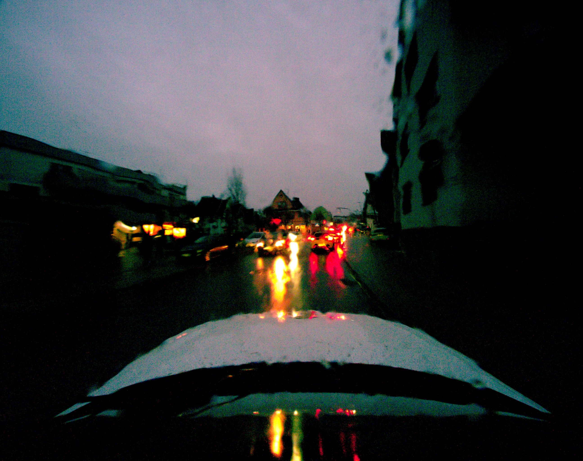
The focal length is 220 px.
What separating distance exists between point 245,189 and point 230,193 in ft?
3.96

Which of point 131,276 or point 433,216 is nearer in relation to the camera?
point 433,216

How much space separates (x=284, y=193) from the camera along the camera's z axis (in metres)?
61.1

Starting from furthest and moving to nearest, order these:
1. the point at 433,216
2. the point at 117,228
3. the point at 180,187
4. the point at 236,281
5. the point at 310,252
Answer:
the point at 180,187 → the point at 310,252 → the point at 117,228 → the point at 236,281 → the point at 433,216

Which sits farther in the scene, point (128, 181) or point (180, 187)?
point (180, 187)

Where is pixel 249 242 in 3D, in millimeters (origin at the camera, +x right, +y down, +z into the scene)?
(-4063, 1119, 19235)

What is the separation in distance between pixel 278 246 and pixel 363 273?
338 inches

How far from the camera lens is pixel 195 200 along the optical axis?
67.8ft

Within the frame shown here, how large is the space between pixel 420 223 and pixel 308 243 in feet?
27.7

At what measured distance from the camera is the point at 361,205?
44.5 metres

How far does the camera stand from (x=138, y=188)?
30.9 meters

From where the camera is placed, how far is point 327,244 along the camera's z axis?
15.7m

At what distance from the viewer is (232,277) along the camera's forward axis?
7.15m

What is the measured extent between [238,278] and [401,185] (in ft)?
33.9

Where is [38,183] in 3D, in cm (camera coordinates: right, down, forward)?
(-2376, -413, 2015)

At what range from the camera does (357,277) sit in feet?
22.4

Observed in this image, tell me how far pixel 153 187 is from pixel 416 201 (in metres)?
36.9

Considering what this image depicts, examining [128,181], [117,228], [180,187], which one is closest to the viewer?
[117,228]

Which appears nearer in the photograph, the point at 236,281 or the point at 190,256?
the point at 236,281

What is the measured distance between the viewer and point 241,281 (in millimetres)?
6912

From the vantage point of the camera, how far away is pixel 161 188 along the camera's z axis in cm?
3521

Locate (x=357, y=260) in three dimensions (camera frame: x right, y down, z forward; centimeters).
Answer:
(298, 147, 1046)

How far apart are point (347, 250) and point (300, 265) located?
6.86 metres
